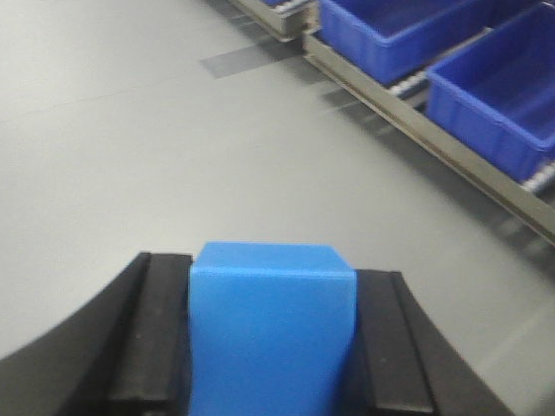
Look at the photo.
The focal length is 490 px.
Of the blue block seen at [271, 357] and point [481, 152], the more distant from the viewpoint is point [481, 152].
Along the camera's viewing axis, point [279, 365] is 0.4 feet out.
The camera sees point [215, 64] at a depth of 6.0 feet.
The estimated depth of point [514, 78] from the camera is 4.8 feet.
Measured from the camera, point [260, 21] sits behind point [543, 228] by 1.8 feet.
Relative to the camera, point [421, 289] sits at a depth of 4.2 feet.
